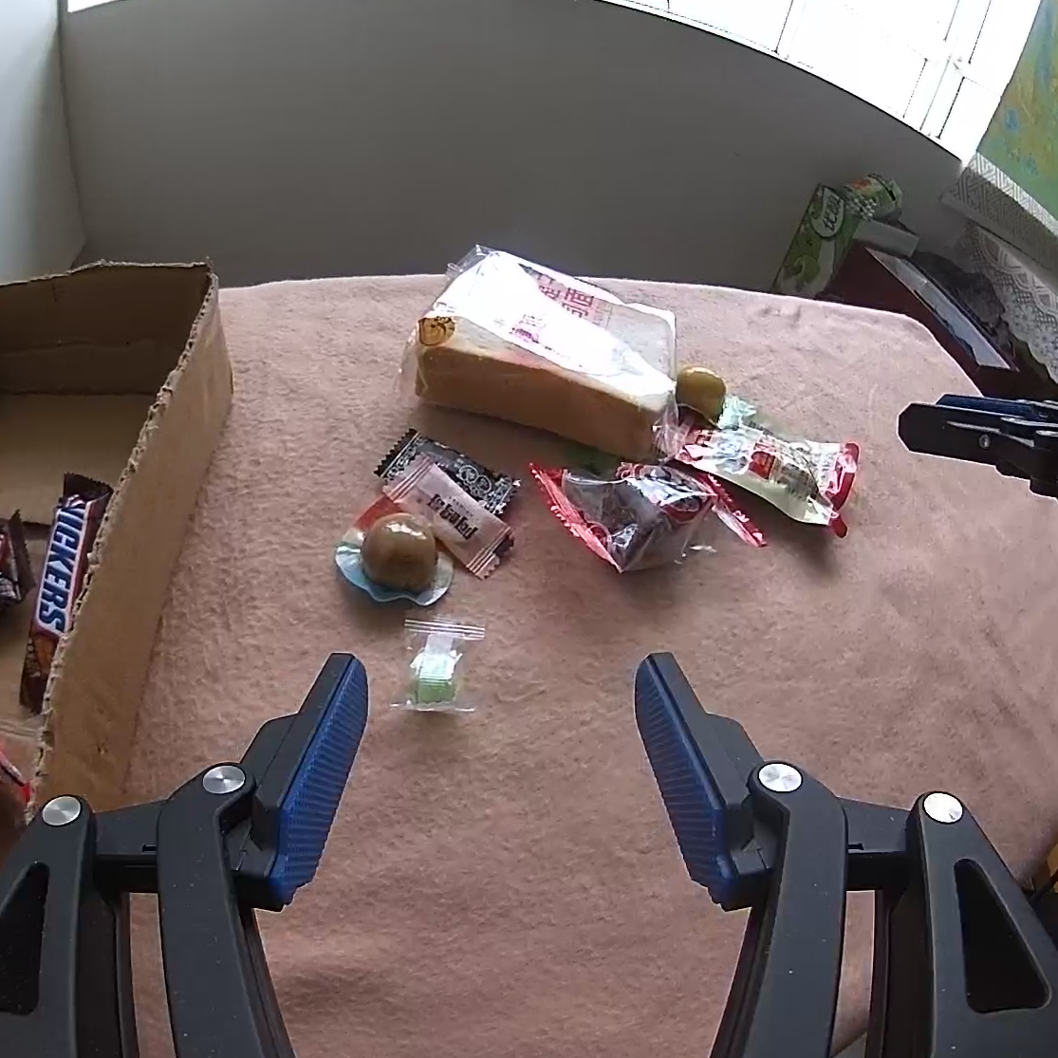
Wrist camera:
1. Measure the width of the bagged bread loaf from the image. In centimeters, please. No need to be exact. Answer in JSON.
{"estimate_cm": 11}
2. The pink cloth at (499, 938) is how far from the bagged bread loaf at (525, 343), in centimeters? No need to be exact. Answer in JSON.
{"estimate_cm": 21}
